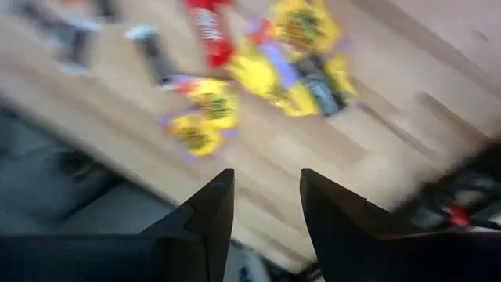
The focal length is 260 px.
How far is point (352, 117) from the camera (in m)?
0.293
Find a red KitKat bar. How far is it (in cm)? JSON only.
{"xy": [213, 31], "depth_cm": 27.3}
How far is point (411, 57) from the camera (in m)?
0.249
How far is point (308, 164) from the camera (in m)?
0.340
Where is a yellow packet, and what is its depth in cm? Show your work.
Pixel: (207, 91)
Opposite edges: (193, 76), (237, 121)
Size in pixels = sqrt((237 - 193)**2 + (121 - 76)**2) = 63 px
True size ~ 7.7 cm
Distance = focal length * true size / size in pixels = 260 * 7.7 / 63 = 31.8 cm
